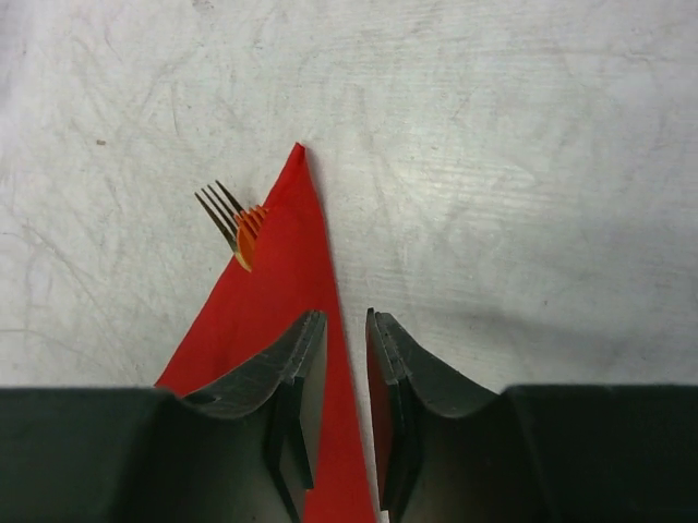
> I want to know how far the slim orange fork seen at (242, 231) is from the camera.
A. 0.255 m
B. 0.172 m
A.
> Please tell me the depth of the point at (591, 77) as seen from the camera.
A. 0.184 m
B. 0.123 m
A.
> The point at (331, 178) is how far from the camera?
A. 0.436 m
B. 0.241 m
B.
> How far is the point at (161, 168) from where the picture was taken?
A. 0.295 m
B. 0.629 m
A.
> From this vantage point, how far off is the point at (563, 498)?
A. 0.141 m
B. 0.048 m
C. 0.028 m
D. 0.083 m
C.
